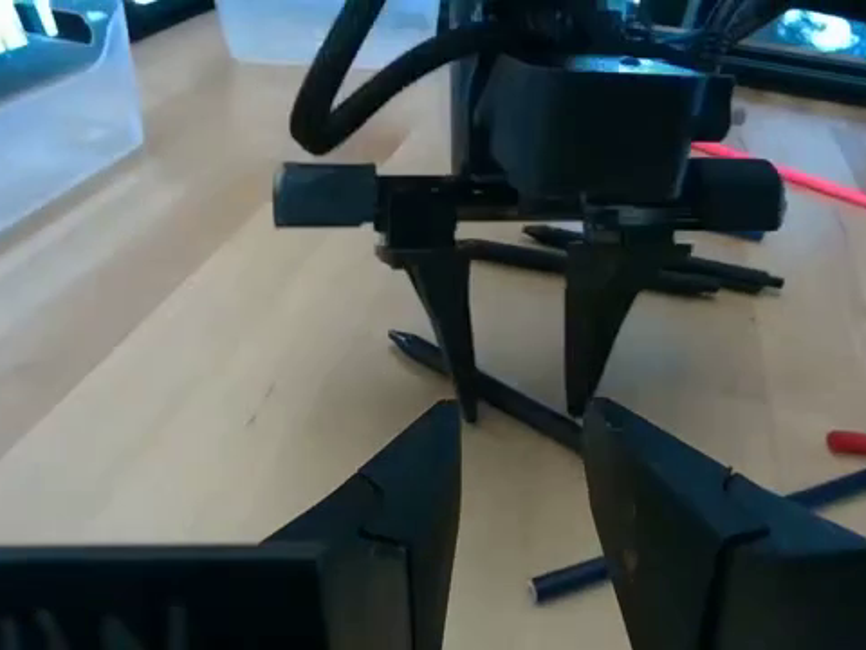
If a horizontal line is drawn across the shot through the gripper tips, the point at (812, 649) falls below it.
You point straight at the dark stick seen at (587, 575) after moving 3.1 cm right and 8.9 cm down.
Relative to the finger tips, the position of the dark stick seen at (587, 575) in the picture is lower.
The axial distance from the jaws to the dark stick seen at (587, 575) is 6.0 cm.
